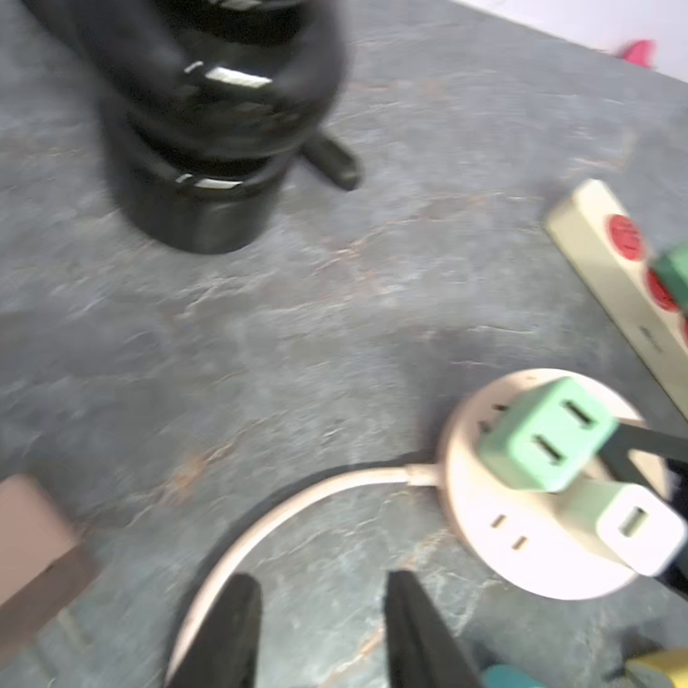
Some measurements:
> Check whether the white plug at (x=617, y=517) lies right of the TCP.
Yes
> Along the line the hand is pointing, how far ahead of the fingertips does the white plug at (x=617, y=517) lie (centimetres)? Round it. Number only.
5
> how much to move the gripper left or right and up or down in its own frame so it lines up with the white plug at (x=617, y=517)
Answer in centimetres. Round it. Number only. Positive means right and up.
(12, -3)
